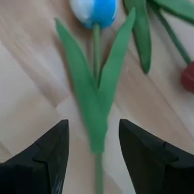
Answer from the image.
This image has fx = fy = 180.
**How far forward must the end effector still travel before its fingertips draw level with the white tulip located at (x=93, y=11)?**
3.3 cm

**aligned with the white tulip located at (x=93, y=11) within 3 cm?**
no

